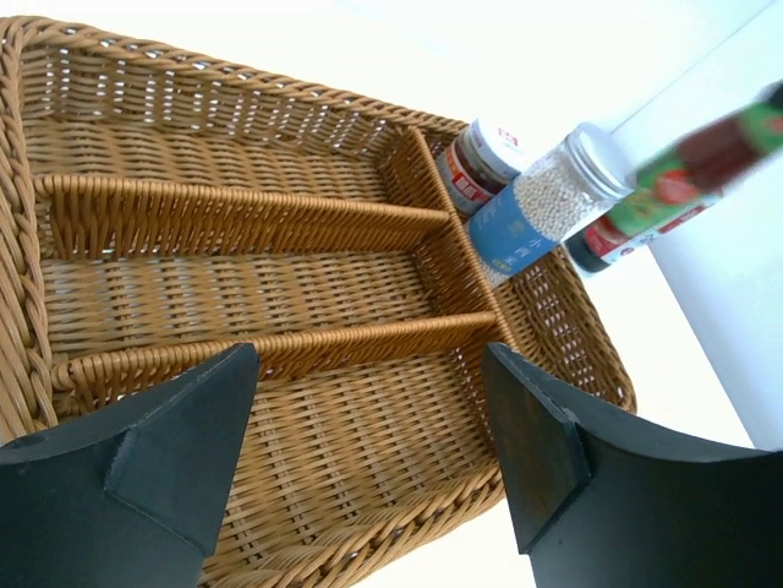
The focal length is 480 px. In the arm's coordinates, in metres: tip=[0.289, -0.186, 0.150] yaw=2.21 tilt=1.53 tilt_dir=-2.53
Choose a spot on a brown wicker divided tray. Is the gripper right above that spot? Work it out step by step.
Brown wicker divided tray: at (200, 202)
Where the gripper would land: (231, 462)
Gap right in the image ~ -0.055 m
Gap up in the image ~ 0.107 m
Image right, in the arm's axes = (cos(yaw), sin(yaw)) = (cos(2.21), sin(2.21)) = (-0.597, 0.803)
Image up, in the arm's axes = (-sin(yaw), cos(yaw)) = (-0.803, -0.597)
Move = gap right * image right + gap up * image up = -0.055 * (-0.597, 0.803) + 0.107 * (-0.803, -0.597) = (-0.053, -0.108) m
New position = tip + move = (0.289, -0.186) + (-0.053, -0.108) = (0.236, -0.294) m
Distance to move = sqrt((-0.053)**2 + (-0.108)**2) = 0.120 m
Lined up (within 0.02 m)? 0.120 >= 0.02, so no
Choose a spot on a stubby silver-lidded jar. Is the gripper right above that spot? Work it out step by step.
Stubby silver-lidded jar: at (582, 177)
Where the gripper would land: (231, 462)
Gap right in the image ~ 0.150 m
Gap up in the image ~ 0.171 m
Image right, in the arm's axes = (cos(yaw), sin(yaw)) = (cos(2.21), sin(2.21)) = (-0.597, 0.803)
Image up, in the arm's axes = (-sin(yaw), cos(yaw)) = (-0.803, -0.597)
Move = gap right * image right + gap up * image up = 0.150 * (-0.597, 0.803) + 0.171 * (-0.803, -0.597) = (-0.227, 0.018) m
New position = tip + move = (0.289, -0.186) + (-0.227, 0.018) = (0.062, -0.168) m
Distance to move = sqrt((-0.227)**2 + 0.018**2) = 0.228 m
Lined up (within 0.02 m)? 0.228 >= 0.02, so no
